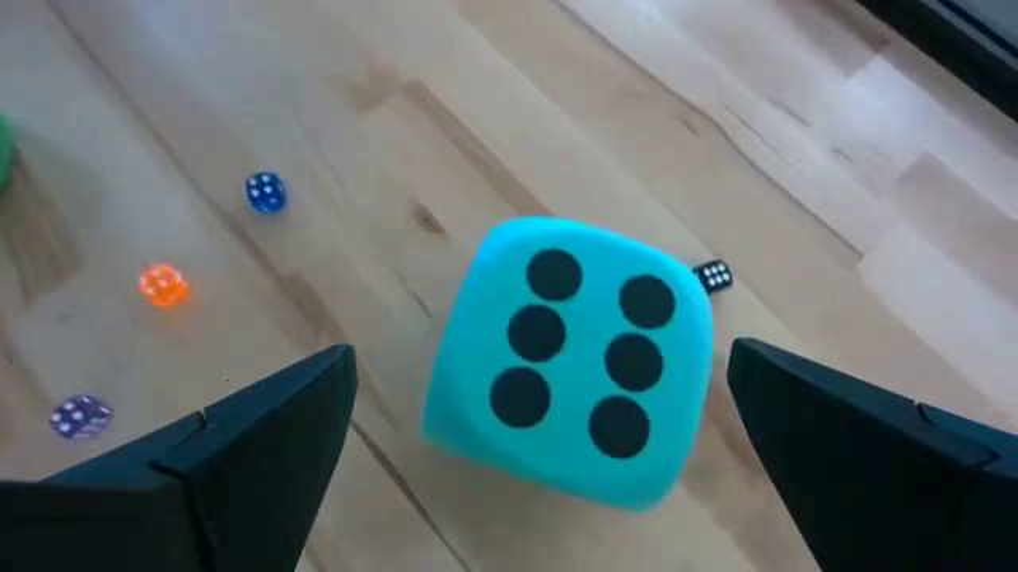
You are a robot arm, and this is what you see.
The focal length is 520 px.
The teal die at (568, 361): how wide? 0.078 metres.
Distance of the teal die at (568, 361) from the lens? 0.149 metres.
